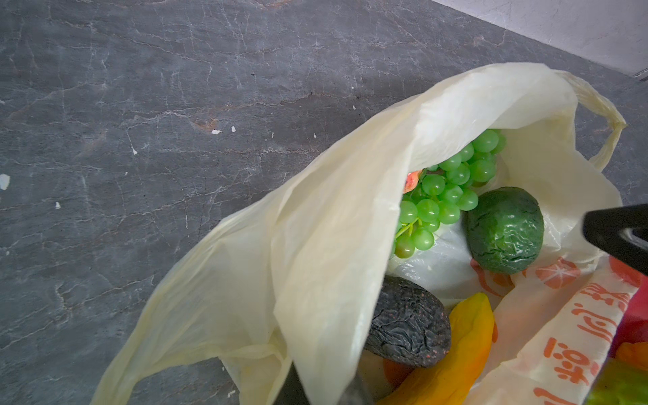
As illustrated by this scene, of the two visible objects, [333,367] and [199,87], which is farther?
[199,87]

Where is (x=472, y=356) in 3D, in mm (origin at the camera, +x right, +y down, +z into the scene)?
(105, 108, 160)

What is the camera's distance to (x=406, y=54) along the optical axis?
29.3 cm

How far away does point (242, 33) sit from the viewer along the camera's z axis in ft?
0.763

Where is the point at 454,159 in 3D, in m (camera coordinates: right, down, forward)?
(0.110, -0.027, 0.191)

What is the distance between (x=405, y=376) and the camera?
16.6 centimetres

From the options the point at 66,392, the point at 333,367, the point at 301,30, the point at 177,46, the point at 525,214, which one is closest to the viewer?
the point at 333,367

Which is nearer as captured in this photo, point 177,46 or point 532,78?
point 532,78

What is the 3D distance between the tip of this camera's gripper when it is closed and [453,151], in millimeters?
101

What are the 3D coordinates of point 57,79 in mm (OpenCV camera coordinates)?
(-204, -81, 173)

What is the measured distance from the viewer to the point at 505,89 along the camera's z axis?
0.387ft

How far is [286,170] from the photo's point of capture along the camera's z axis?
20.0 centimetres

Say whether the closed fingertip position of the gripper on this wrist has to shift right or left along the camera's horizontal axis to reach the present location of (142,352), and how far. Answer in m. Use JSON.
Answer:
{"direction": "left", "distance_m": 0.107}

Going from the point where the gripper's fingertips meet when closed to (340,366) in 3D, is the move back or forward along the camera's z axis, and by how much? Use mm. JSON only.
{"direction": "back", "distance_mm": 28}

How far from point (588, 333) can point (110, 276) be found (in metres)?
0.307

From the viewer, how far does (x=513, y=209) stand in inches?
7.50

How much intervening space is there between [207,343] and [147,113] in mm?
169

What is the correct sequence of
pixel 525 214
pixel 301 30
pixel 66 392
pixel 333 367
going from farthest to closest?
1. pixel 301 30
2. pixel 525 214
3. pixel 66 392
4. pixel 333 367

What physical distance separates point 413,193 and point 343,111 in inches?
4.17

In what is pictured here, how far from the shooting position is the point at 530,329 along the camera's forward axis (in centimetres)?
16.7

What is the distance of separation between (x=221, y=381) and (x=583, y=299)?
0.843 feet

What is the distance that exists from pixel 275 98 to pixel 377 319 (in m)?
0.194

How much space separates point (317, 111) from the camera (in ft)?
0.749

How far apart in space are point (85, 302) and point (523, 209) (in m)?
0.322

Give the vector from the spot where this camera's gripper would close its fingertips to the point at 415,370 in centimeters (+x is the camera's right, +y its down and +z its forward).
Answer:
(6.6, 6.7, 6.7)

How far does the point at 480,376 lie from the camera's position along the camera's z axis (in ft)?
0.517

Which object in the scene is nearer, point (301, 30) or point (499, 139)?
point (499, 139)
